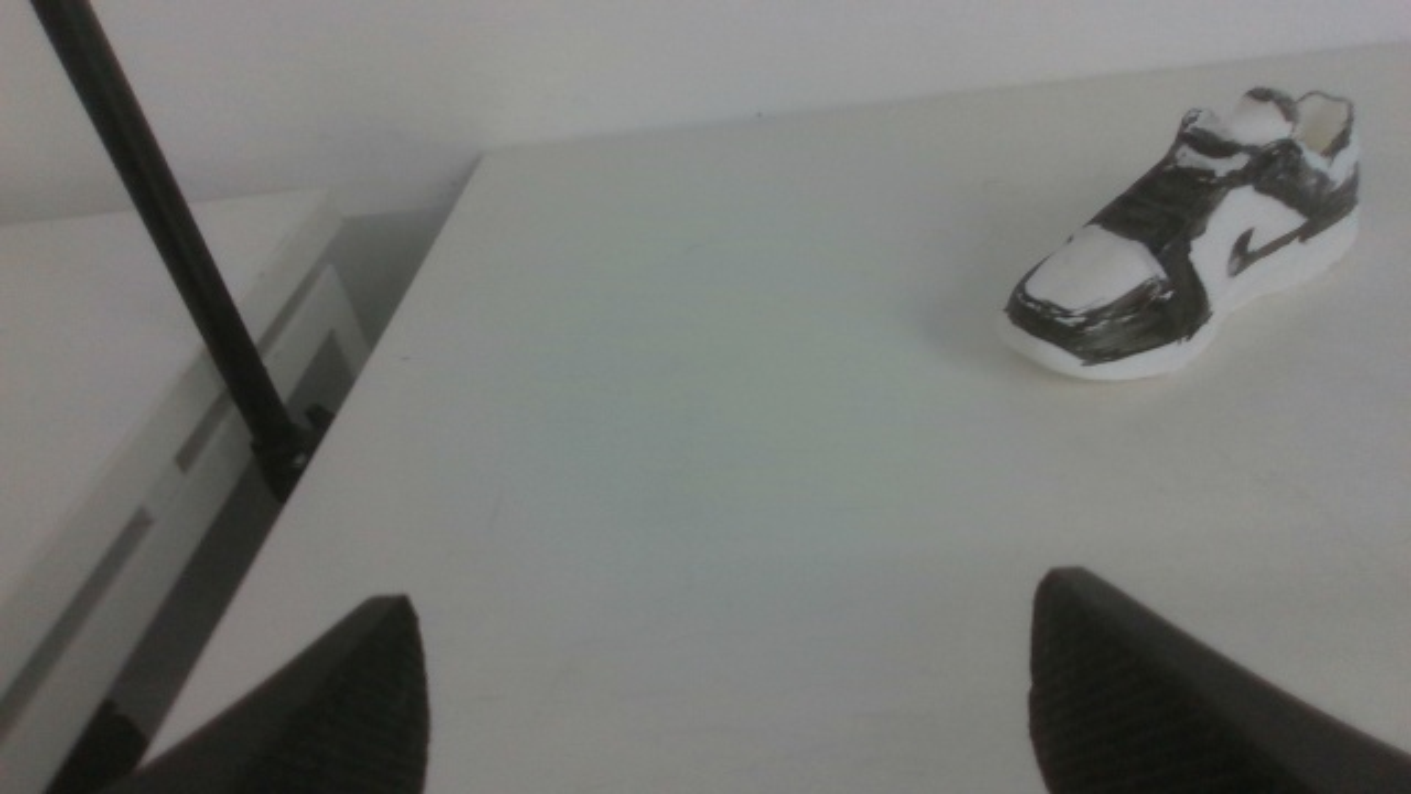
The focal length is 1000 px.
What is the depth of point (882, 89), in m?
0.60
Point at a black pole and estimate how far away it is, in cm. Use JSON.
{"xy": [179, 243], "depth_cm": 42.6}
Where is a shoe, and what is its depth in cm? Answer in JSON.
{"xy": [1185, 239], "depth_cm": 34.9}
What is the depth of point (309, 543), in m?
0.36
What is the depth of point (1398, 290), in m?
0.38
